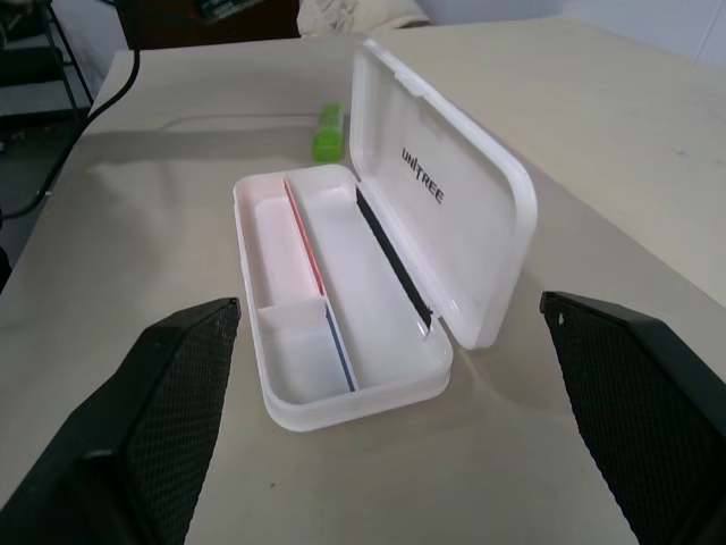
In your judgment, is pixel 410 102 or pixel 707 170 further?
pixel 707 170

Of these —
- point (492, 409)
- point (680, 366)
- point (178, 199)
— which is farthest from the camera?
point (178, 199)

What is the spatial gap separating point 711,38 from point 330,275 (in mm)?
702

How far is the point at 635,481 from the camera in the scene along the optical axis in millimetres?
70

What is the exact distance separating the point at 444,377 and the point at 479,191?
82mm

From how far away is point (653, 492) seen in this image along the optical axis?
0.217 feet

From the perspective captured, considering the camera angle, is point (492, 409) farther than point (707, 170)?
No

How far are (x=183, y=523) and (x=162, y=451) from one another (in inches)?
0.63

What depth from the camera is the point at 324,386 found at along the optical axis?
0.689 feet

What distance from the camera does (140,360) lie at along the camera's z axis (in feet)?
0.218

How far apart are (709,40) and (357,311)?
71.4 cm

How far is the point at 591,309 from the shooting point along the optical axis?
0.085m

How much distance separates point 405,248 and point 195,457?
7.71 inches

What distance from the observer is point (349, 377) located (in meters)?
0.192

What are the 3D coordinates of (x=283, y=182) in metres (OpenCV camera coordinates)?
(-0.052, -0.065, 0.322)

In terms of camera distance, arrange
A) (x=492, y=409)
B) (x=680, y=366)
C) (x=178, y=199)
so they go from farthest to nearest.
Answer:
1. (x=178, y=199)
2. (x=492, y=409)
3. (x=680, y=366)

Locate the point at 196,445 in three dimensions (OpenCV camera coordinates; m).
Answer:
(-0.027, 0.030, 0.076)

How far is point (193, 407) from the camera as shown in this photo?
7.5 cm

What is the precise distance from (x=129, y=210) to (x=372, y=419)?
24.1 centimetres

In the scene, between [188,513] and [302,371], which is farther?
[302,371]

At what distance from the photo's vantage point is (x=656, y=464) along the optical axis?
0.065m

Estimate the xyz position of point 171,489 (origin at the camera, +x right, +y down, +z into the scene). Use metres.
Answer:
(-0.028, 0.032, 0.066)

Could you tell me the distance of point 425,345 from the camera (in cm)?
21.9
